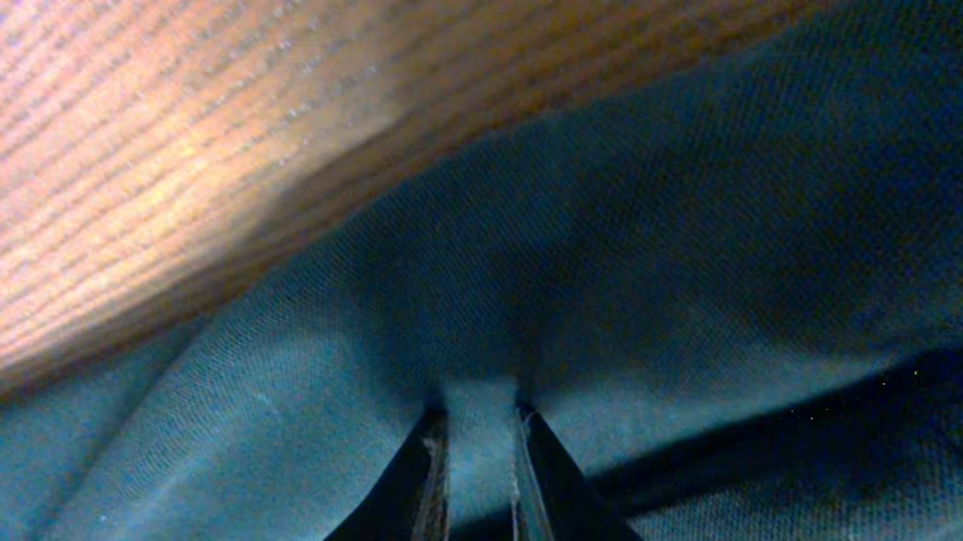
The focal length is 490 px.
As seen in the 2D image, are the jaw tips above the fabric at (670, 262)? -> no
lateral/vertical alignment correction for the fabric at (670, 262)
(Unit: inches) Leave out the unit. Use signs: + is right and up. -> [+1.4, +1.4]
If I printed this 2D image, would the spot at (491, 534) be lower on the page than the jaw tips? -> yes
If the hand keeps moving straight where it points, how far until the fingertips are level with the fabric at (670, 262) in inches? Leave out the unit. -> 0.4
